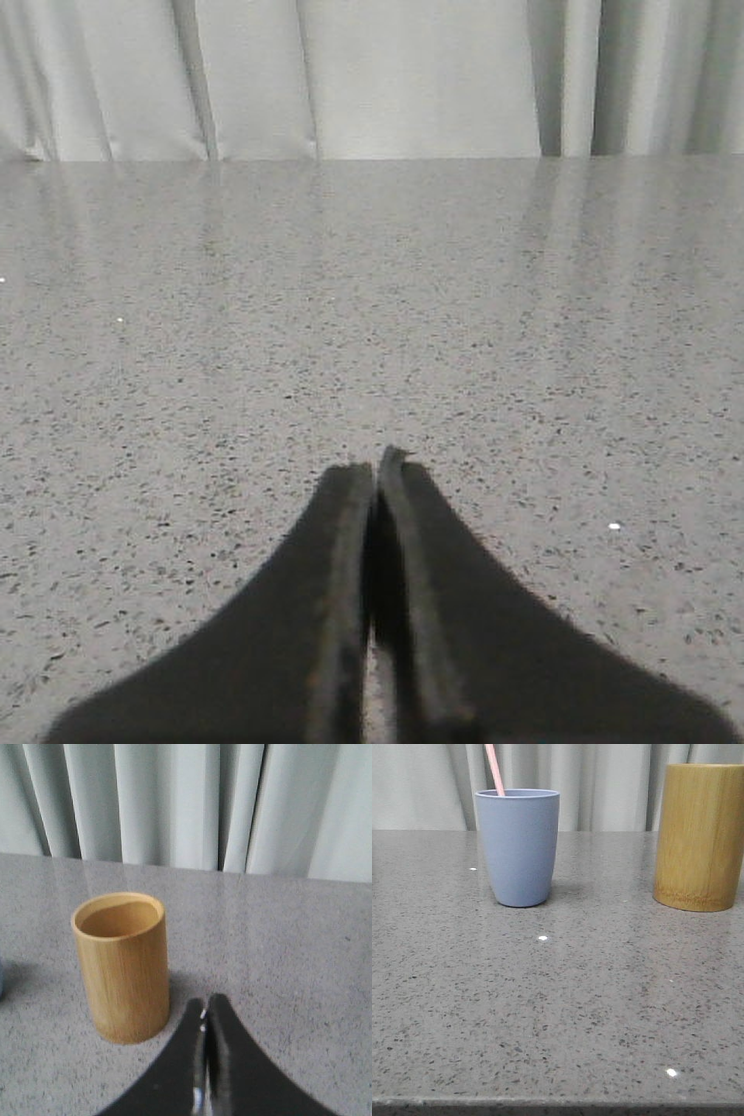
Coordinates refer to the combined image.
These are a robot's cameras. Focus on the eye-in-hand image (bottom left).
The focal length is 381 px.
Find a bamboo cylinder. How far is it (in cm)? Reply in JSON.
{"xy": [122, 966], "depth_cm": 31.6}
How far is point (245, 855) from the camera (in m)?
0.704
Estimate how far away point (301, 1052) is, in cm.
37.1
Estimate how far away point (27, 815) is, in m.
0.733
